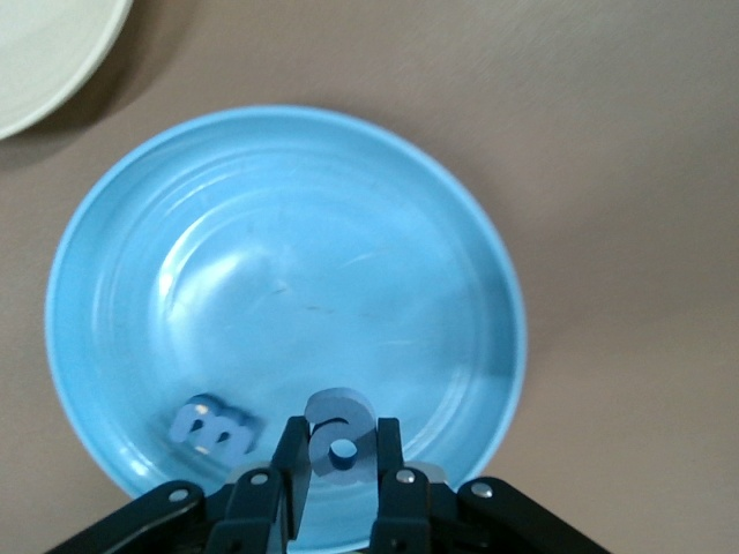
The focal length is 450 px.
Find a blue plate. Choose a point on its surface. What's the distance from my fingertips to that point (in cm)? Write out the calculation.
Where the fingertips would meet: at (342, 441), depth ≈ 16.4 cm
Blue plate: at (273, 254), depth ≈ 19.9 cm
Forward = object depth - fingertip depth = 19.9 - 16.4 = 3.5 cm
Right of the fingertips ≈ -3.3 cm
Down from the fingertips ≈ -7.1 cm
Total distance = √(forward² + right² + down²) = √(3.5² + (-3.3)² + (-7.1)²) = 8.6 cm
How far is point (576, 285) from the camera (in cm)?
20.5
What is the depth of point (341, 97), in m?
0.187
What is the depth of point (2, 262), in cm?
20.5
